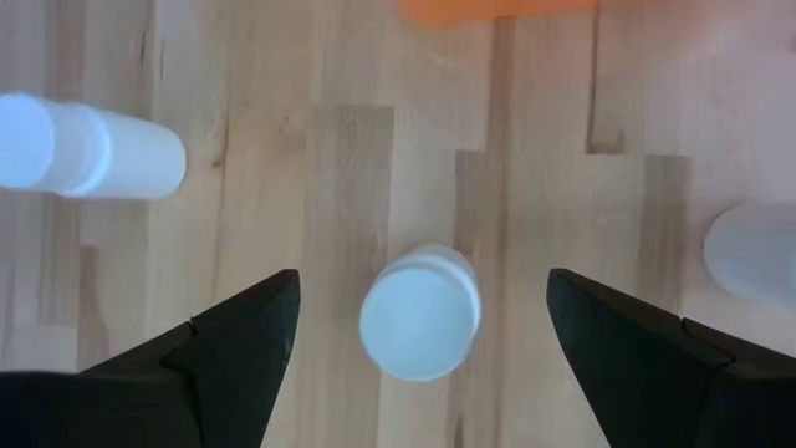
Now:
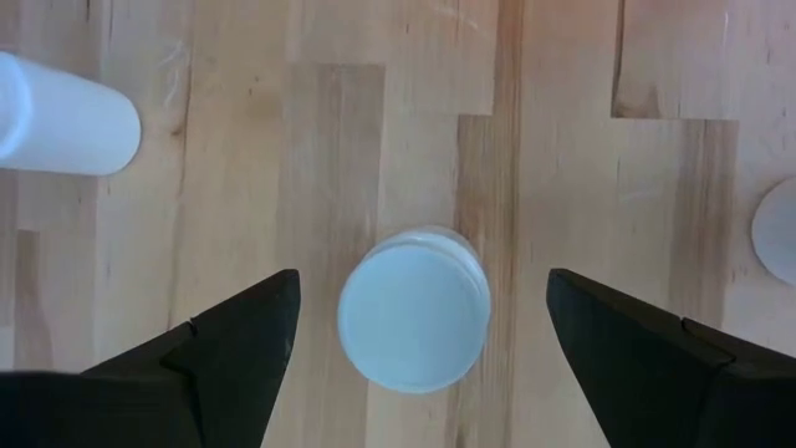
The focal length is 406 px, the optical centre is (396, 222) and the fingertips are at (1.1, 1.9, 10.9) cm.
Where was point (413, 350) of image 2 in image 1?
[419, 347]
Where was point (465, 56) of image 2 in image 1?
[462, 102]
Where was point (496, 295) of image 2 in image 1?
[488, 303]
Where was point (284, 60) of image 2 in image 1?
[308, 102]
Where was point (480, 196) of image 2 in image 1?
[476, 221]
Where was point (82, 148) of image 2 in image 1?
[142, 180]
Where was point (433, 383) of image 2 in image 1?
[434, 373]
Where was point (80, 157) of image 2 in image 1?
[136, 185]
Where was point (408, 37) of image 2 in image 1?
[414, 84]
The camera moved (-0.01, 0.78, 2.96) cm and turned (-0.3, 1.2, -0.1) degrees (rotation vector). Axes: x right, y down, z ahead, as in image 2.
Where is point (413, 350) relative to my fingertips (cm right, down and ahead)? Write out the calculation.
In image 1: (419, 347)
Lens distortion: small
Corrected for the turn = (419, 347) rotated by (0.3, -1.2, 0.1) degrees = (410, 345)
Shift in y = 345 - 350 = -5 px, too small to triangulate
Estimated depth: about 9.6 cm
Right of the camera = (x - centre x) * depth / focal length = (413 - 396) * 9.6 / 406 = 0.4 cm
Down from the camera = (y - centre y) * depth / focal length = (350 - 222) * 9.6 / 406 = 3.0 cm
Offset = (right, down, depth) - fingertips = (0.4, 3.0, 9.6) - (1.1, 1.9, 10.9) = (-0.7, 1.1, -1.3) cm
Would the fingertips close on that exact spot? yes
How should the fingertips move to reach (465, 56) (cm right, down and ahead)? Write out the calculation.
In image 1: (462, 102)
Lens distortion: small
Corrected for the turn = (462, 102) rotated by (0.3, -1.2, 0.1) degrees = (454, 100)
Shift in y = 100 - 56 = 44 px
Pixels from centre = 100 - 222 = -122 px
Depth = (focal length * move down - pixels from centre * move ahead) / shift = (406 * 0.78 - (-122) * 2.96) / 44 = (316.68 - (-361.12)) / 44 = 677.8 / 44 = 15.4 cm
Right of the camera = (x - centre x) * depth / focal length = (465 - 396) * 15.4 / 406 = 2.6 cm
Down from the camera = (y - centre y) * depth / focal length = (56 - 222) * 15.4 / 406 = -6.3 cm
Offset = (right, down, depth) - fingertips = (2.6, -6.3, 15.4) - (1.1, 1.9, 10.9) = (1.5, -8.2, 4.5) cm
Would the fingertips close on that exact spot? no
